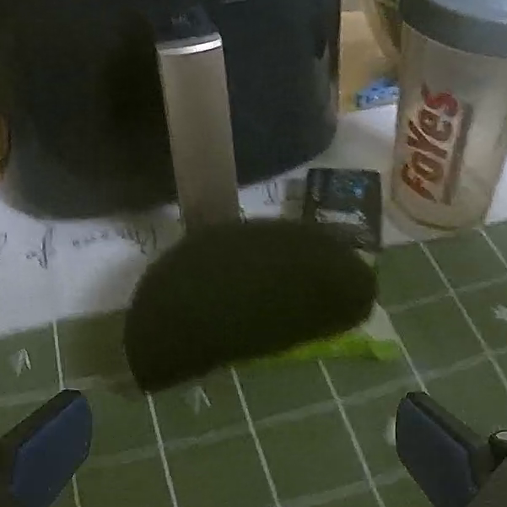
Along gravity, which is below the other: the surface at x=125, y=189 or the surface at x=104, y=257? The surface at x=104, y=257.
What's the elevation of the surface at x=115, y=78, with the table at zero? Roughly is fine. 11cm.
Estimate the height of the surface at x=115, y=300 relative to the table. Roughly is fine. 0cm.
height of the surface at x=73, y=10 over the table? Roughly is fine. 16cm.
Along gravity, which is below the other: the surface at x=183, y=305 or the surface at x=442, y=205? The surface at x=442, y=205.
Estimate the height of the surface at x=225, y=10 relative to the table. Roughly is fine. 14cm.
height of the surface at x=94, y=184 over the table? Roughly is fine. 4cm.
